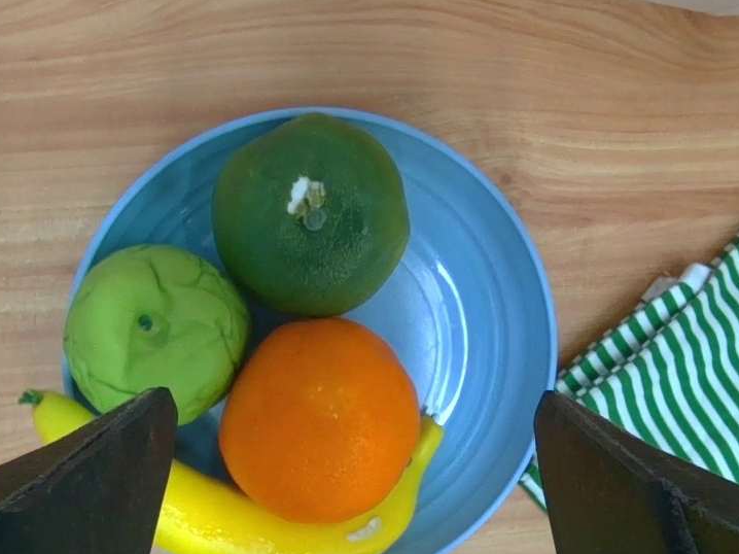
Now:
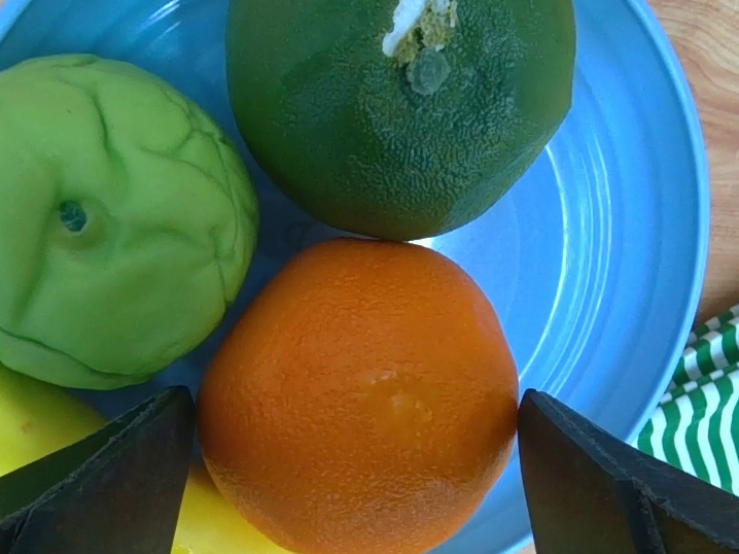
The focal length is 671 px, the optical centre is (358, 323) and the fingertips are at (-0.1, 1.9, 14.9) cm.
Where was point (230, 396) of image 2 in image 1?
[236, 420]
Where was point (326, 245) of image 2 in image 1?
[283, 325]
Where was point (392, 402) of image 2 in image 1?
[326, 403]
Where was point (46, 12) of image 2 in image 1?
[121, 226]
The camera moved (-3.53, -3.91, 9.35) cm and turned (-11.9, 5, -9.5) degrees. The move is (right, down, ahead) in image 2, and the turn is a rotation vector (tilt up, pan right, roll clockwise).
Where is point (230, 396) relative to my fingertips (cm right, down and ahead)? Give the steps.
Match in image 1: (236, 420)
Lens distortion: small
Corrected for the turn = (236, 420) rotated by (11.9, -5, 9.5) degrees = (172, 254)
Parallax in y = 254 - 396 = -142 px
Pixels from centre = 254 - 323 = -69 px
Depth = (focal length * move down - pixels from centre * move ahead) / parallax = (671 * (-3.91) - (-69) * 9.35) / (-142) = (-2623.61 - (-645.15)) / (-142) = -1978.46 / (-142) = 13.9 cm
Right of the camera = (x - centre x) * depth / focal length = (230 - 358) * 13.9 / 671 = -2.7 cm
Down from the camera = (y - centre y) * depth / focal length = (396 - 323) * 13.9 / 671 = 1.5 cm
From the fingertips = (right, down, depth) - fingertips = (-2.7, 1.5, 13.9) - (-0.1, 1.9, 14.9) = (-2.6, -0.4, -1.0) cm
Is that point where the fingertips would close? maybe
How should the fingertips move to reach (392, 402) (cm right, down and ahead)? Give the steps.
Match in image 1: (326, 403)
Lens distortion: small
Corrected for the turn = (326, 403) rotated by (11.9, -5, 9.5) degrees = (266, 252)
Parallax in y = 252 - 402 = -150 px
Pixels from centre = 252 - 323 = -71 px
Depth = (focal length * move down - pixels from centre * move ahead) / parallax = (671 * (-3.91) - (-71) * 9.35) / (-150) = (-2623.61 - (-663.85)) / (-150) = -1959.76 / (-150) = 13.1 cm
Right of the camera = (x - centre x) * depth / focal length = (392 - 358) * 13.1 / 671 = 0.7 cm
Down from the camera = (y - centre y) * depth / focal length = (402 - 323) * 13.1 / 671 = 1.5 cm
From the fingertips = (right, down, depth) - fingertips = (0.7, 1.5, 13.1) - (-0.1, 1.9, 14.9) = (0.8, -0.4, -1.8) cm
Is that point where the fingertips would close? maybe
